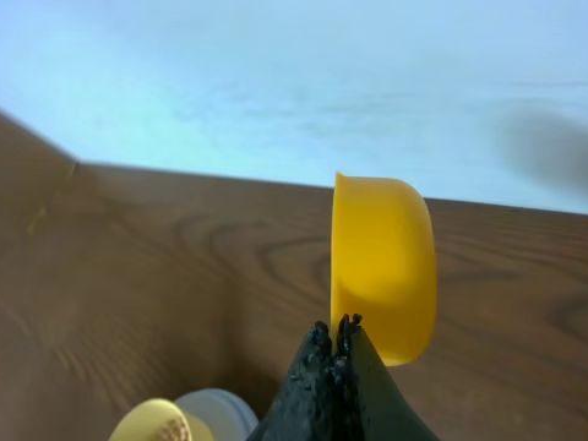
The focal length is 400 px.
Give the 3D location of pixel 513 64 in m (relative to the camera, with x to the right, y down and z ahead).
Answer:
(0.136, -0.096, 0.234)

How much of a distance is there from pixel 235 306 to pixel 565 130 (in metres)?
0.390

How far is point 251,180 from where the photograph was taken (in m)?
0.606

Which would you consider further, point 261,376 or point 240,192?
point 240,192

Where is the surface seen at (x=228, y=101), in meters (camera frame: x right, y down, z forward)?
(-0.068, -0.126, 0.425)

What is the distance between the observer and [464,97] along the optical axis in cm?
27.4

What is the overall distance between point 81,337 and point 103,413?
0.506ft

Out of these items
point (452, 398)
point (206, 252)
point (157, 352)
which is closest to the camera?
point (452, 398)

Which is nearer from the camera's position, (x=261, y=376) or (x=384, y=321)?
(x=384, y=321)

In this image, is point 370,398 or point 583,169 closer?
point 370,398

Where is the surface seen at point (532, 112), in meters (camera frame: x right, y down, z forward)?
(0.162, -0.074, 0.257)

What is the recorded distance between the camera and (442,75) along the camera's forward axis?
0.266 meters

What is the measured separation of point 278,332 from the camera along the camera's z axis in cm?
44.4

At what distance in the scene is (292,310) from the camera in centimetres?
44.8

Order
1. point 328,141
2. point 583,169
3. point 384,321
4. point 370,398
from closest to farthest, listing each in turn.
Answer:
1. point 370,398
2. point 384,321
3. point 583,169
4. point 328,141

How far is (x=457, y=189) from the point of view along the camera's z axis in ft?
1.251

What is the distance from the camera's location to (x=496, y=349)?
31.5 centimetres

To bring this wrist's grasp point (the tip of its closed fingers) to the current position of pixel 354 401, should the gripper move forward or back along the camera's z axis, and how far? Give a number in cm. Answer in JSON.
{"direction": "back", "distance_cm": 2.8}

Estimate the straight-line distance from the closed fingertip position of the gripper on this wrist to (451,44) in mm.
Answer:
227

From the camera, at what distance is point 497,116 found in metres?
0.275

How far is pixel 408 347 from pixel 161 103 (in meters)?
0.481

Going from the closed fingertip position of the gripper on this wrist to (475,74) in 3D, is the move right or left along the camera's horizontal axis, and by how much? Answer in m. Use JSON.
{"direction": "right", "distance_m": 0.113}

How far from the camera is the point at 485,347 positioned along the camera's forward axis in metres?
0.320

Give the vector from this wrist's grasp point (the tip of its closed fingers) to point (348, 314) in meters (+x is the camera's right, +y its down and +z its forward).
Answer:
(0.007, -0.010, 0.009)

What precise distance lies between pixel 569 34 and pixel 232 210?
469 mm

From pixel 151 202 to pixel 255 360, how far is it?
0.405 meters

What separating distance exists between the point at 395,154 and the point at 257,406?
0.952ft
